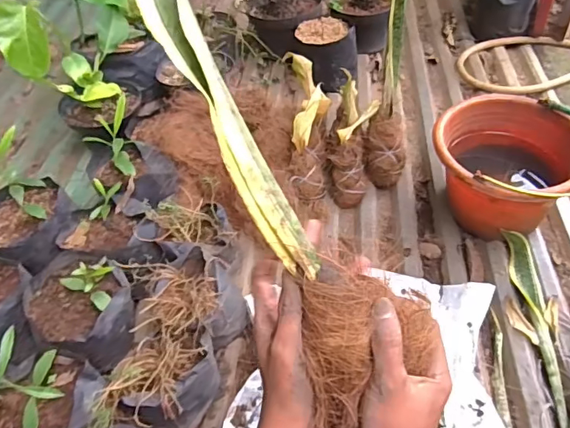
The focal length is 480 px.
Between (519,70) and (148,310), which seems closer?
(148,310)

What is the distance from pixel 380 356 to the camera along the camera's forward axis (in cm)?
37.0

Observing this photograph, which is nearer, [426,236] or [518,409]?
[518,409]

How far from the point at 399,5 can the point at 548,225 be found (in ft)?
1.752

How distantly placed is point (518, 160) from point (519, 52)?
1.761 feet

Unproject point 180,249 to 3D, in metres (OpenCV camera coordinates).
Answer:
(-0.178, 0.059, 0.868)

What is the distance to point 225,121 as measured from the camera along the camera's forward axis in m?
0.360

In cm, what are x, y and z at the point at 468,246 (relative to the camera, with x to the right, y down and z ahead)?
(35.8, 6.3, 91.1)

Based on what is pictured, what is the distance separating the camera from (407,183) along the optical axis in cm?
105.5

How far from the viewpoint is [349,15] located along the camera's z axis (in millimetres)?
1312

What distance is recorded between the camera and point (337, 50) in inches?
47.11

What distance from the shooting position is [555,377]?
2.440ft

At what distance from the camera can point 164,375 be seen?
0.737 meters

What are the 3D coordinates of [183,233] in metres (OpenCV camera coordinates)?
(-0.178, 0.033, 0.891)

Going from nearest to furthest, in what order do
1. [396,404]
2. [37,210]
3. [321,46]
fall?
[396,404], [37,210], [321,46]

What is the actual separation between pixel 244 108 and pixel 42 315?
556 mm

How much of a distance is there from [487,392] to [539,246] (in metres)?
0.324

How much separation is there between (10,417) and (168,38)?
23.50 inches

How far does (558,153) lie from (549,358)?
1.294 ft

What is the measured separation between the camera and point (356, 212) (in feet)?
3.339

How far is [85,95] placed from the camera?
3.430ft

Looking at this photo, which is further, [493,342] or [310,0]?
[310,0]

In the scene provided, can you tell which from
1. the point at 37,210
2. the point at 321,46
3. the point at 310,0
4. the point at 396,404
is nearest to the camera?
the point at 396,404
